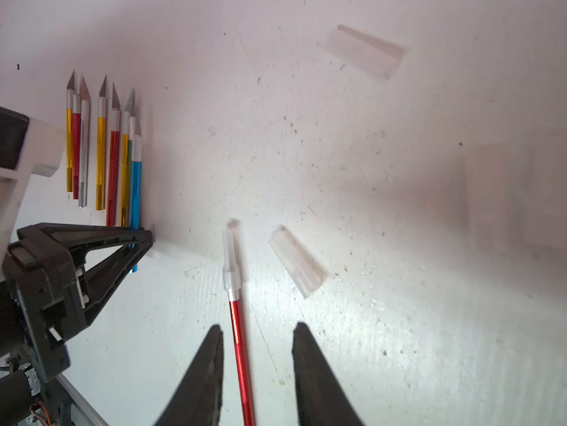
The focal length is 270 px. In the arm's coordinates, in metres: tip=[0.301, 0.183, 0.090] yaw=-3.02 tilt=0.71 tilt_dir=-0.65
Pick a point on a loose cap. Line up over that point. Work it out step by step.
Loose cap: at (299, 261)
Where the gripper would land: (331, 276)
Offset right in the picture ≈ -0.020 m
Offset up in the picture ≈ 0.007 m
Picture right, in the arm's axes = (cos(yaw), sin(yaw)) = (cos(-3.02), sin(-3.02)) = (-0.993, -0.121)
Picture up, in the arm's axes = (-sin(yaw), cos(yaw)) = (0.121, -0.993)
Move = offset right * picture right + offset up * picture up = -0.020 * (-0.993, -0.121) + 0.007 * (0.121, -0.993) = (0.021, -0.005) m
Target = tip + move = (0.301, 0.183) + (0.021, -0.005) = (0.322, 0.178) m
Distance to move = sqrt(0.021^2 + (-0.005)^2) = 0.022 m
Already lined up (within 0.02 m)? 0.022 >= 0.02, so no
